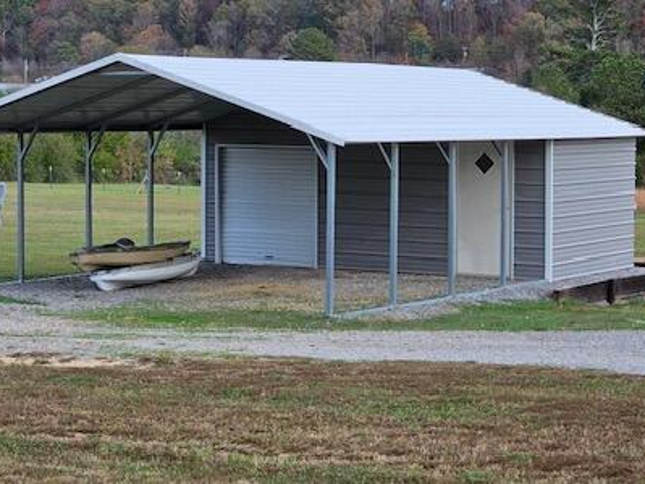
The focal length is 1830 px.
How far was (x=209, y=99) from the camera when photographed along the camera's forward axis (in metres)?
25.8

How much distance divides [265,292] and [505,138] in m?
3.79

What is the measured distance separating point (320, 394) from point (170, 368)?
227cm

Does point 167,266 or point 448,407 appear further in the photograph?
point 167,266

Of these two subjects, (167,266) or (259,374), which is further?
(167,266)

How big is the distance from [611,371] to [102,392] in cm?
437

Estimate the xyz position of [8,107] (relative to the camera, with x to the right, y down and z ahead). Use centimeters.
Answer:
(-415, -177, 2424)

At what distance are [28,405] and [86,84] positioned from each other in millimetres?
11574

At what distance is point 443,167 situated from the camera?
1039 inches

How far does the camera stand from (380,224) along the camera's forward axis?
27.1 meters

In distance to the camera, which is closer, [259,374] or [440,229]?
[259,374]

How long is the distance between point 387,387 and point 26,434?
3385 millimetres

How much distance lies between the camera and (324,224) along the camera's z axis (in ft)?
90.9

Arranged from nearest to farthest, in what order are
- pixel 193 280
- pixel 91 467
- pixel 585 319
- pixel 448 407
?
pixel 91 467, pixel 448 407, pixel 585 319, pixel 193 280

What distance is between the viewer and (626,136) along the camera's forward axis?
2832cm

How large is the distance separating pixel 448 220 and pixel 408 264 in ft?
8.54

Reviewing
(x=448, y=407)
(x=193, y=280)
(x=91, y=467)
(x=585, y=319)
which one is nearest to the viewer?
(x=91, y=467)

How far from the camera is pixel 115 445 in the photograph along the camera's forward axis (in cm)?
1084

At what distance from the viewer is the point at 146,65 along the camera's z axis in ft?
73.9

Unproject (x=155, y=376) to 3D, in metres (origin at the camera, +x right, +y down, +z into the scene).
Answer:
(-1.33, 1.07, 14.61)

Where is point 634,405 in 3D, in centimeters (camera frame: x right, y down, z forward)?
(216, 113, 1263)

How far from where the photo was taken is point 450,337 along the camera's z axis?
19.3 meters

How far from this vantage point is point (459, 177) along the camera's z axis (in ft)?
87.2
